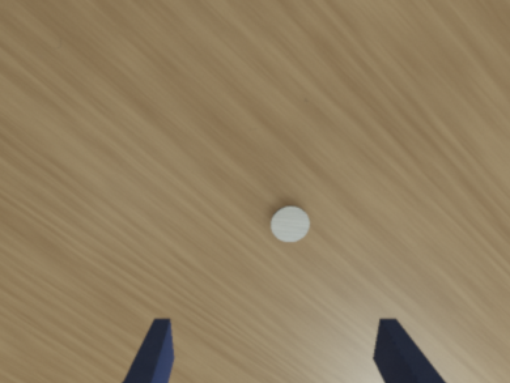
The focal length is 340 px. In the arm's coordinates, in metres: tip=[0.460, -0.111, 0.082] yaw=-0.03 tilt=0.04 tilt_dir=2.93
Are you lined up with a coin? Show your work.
Coin: at (289, 224)
Where the gripper would land: (266, 245)
Error right in the image ≈ 0.012 m
Error up in the image ≈ 0.012 m
Image right, in the arm's axes = (cos(yaw), sin(yaw)) = (cos(-0.03), sin(-0.03)) = (1.000, -0.030)
Image up, in the arm's axes = (-sin(yaw), cos(yaw)) = (0.030, 1.000)
Move = error right × image right + error up × image up = 0.012 × (1.000, -0.030) + 0.012 × (0.030, 1.000) = (0.012, 0.012) m
Target = tip + move = (0.460, -0.111) + (0.012, 0.012) = (0.472, -0.099) m
Distance to move = √(0.012² + 0.012²) = 0.017 m
Lined up (within 0.02 m)? 0.017 < 0.02, so yes
